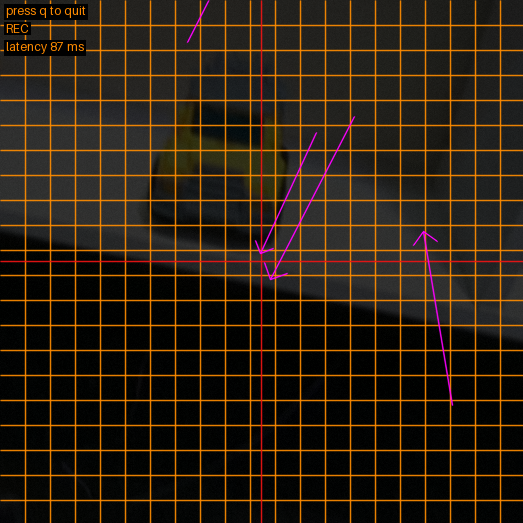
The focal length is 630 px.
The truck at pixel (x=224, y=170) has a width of 5.3 cm.
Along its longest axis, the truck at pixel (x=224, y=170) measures 7.9 cm.
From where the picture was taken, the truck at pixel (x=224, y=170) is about 27.3 cm away.
